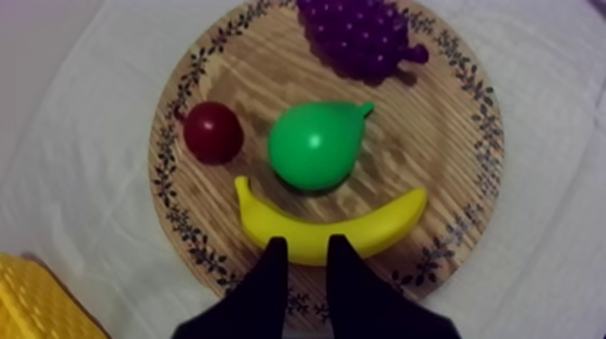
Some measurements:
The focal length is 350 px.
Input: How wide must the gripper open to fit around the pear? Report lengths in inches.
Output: Roughly 2.7 in
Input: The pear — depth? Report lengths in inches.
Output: Roughly 9.4 in
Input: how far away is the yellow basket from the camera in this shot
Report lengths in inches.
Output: Roughly 9.7 in
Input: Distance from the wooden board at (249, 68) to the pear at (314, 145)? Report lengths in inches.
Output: Roughly 5.4 in
